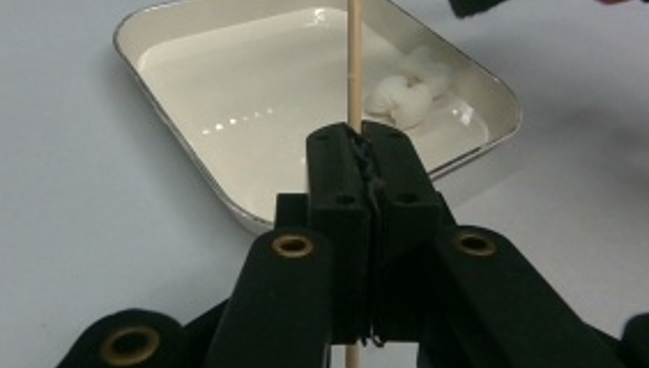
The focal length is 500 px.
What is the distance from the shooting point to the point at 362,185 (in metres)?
0.084

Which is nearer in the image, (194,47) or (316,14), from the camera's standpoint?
(194,47)

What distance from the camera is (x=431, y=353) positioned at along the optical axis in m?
0.078

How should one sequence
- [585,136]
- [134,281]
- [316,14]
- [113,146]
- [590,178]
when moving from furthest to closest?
[316,14] > [585,136] > [590,178] > [113,146] > [134,281]

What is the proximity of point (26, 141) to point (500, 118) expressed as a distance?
206 mm

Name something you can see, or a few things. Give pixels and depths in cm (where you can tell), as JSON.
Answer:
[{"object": "thin wooden skewer", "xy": [350, 12]}, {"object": "tray", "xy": [256, 104], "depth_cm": 22.8}]

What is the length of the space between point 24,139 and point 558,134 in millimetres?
244

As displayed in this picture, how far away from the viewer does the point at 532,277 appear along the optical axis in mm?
67

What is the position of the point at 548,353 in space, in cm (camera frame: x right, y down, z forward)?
(2.4, 1.8, 5.5)

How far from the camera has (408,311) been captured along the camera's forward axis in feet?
0.270

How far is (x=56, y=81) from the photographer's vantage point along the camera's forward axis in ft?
0.723

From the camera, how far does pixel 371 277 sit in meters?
0.081

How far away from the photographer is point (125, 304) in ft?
0.520

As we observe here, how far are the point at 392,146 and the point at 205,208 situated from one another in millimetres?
110

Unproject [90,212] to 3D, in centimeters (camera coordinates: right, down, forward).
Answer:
(-8.5, 1.0, 17.8)

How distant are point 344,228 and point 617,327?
0.500ft

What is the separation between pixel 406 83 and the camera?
0.228m

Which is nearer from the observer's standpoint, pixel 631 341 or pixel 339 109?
pixel 631 341
